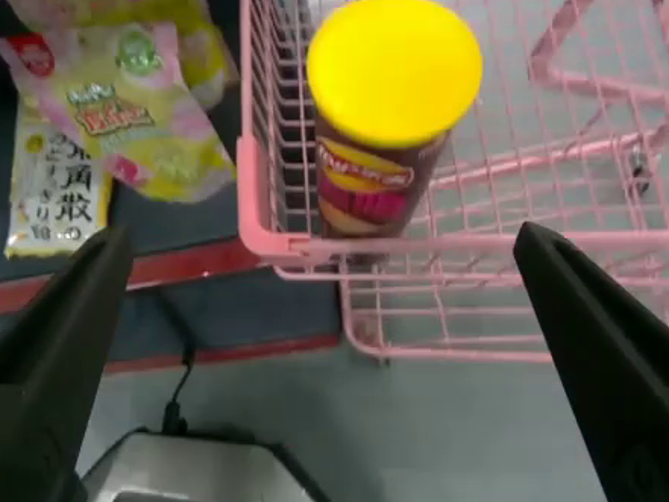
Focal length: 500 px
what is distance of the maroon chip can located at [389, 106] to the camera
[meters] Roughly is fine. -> approximately 0.19m
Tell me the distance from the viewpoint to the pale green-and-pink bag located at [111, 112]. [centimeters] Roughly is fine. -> approximately 43cm
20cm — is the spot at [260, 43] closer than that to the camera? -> no
